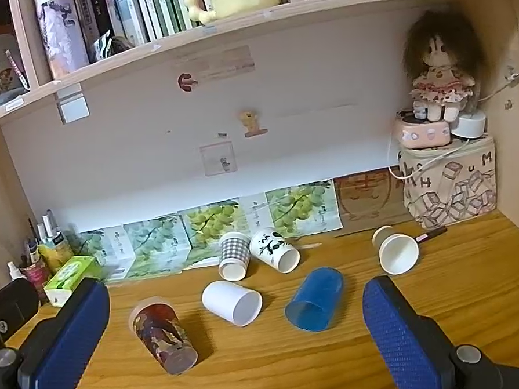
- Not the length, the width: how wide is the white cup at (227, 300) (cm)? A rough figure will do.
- About 6 cm across.
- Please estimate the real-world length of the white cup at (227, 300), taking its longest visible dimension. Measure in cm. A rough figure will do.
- Looks like 10 cm.
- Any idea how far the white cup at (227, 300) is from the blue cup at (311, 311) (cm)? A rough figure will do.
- approx 14 cm
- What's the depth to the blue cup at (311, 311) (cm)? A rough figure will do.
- The camera is 49 cm from the blue cup at (311, 311).
